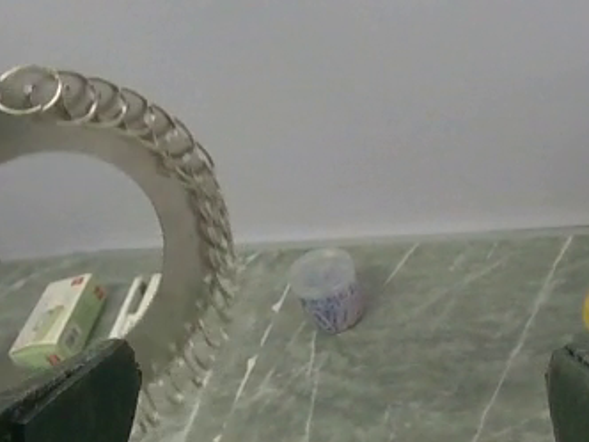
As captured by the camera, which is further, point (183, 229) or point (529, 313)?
point (529, 313)

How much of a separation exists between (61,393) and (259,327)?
558mm

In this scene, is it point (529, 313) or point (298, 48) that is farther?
point (298, 48)

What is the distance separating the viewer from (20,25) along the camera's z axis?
2.402ft

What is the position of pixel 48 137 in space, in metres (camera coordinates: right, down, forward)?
(-0.085, -0.029, 0.257)

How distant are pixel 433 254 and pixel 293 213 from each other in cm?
17.2

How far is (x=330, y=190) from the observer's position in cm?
73.8

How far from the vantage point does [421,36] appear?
607mm

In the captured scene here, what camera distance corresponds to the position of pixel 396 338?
59.9cm

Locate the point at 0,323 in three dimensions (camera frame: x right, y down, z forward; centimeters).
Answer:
(-33.1, 11.8, 82.0)

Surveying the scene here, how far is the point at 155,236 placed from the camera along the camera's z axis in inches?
33.96

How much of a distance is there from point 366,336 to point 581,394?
1.638 feet

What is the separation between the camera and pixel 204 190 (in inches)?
10.92

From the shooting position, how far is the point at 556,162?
636 mm

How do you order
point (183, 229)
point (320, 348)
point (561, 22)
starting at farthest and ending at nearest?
point (320, 348) → point (561, 22) → point (183, 229)

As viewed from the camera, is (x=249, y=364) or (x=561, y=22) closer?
(x=561, y=22)

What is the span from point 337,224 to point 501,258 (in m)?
0.192

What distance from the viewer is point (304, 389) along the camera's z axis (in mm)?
585

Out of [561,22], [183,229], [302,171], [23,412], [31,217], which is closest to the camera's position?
[23,412]

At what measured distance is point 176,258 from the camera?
0.891ft

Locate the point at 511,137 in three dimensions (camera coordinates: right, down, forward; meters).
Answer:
(0.201, -0.077, 0.635)

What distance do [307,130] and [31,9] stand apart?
290 millimetres

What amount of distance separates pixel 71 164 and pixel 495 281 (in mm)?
497
